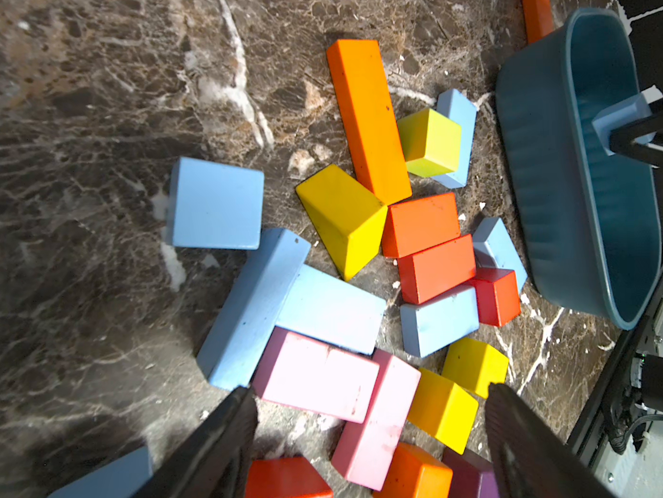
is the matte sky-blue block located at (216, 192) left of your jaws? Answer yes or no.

yes

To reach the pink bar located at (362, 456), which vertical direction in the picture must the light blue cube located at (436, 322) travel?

down

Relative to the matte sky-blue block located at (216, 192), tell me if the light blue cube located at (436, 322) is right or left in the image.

right

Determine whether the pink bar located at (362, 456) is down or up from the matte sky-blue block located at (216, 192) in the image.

down

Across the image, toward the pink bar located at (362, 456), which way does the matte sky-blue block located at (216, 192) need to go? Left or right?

right

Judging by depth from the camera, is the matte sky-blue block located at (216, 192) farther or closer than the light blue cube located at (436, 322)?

closer

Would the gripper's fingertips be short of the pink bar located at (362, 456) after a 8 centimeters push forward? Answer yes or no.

no

